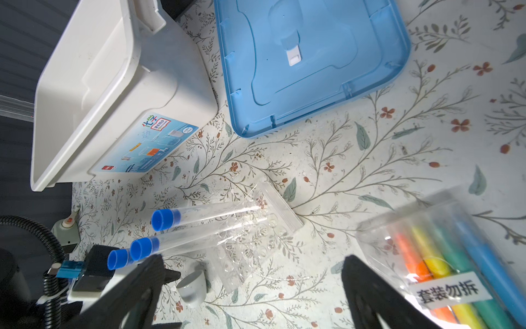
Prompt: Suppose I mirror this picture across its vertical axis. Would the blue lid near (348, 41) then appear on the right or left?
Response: left

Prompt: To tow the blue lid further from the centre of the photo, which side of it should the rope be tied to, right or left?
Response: right

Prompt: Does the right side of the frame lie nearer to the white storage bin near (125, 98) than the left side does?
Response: no

